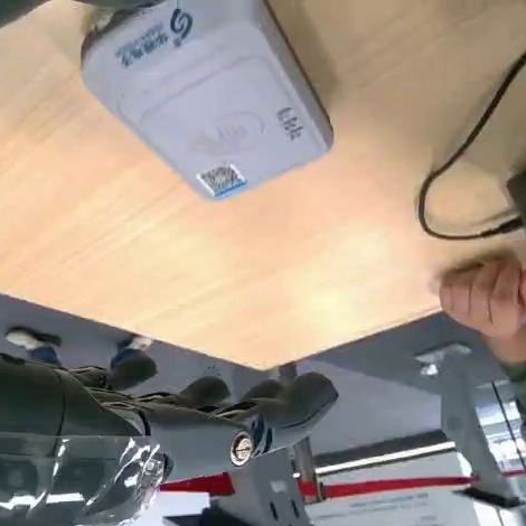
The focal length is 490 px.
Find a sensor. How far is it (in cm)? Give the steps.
Location: (209, 94)
Edges: (132, 130), (287, 46)
Apparent size = √((287 − 132)² + (130 − 46)²) = 176 px
Physical size ≈ 8.4 cm
Depth = focal length × physical size / apparent size = 490 × 8.4 / 176 = 23.4 cm
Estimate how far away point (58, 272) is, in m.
0.41
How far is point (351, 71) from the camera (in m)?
0.26
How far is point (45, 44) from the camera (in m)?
0.22
